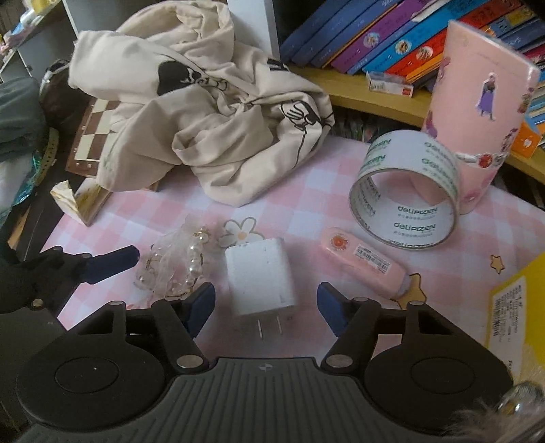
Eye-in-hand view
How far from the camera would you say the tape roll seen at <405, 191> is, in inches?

about 8.4 inches

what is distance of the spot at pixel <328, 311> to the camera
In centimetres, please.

about 11.5 centimetres

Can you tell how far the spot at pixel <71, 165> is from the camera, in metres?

about 0.247 metres

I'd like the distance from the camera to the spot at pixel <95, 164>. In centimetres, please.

about 23.1 centimetres

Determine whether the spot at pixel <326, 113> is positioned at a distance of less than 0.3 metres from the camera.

yep

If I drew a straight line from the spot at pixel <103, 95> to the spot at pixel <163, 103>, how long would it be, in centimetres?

about 7.3 centimetres

